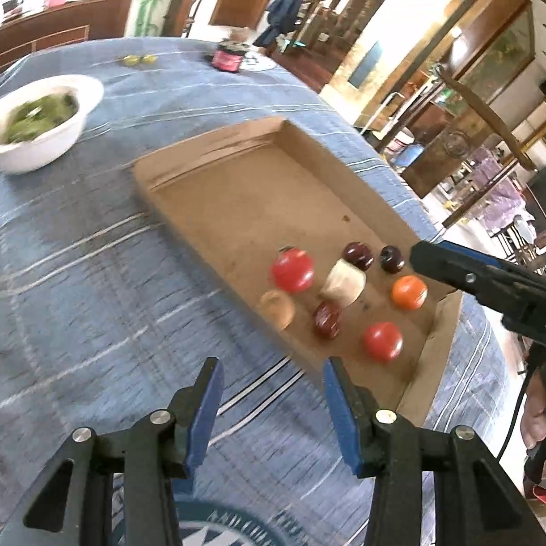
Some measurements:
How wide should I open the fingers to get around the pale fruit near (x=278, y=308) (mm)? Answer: ~27 mm
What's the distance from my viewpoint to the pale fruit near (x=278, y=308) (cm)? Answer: ~18.6 cm
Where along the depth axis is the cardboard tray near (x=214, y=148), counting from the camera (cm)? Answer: ~24.0 cm
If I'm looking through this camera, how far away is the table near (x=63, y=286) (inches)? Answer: ~6.0 in
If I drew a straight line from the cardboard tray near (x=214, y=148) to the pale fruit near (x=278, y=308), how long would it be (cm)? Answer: ~17.3 cm
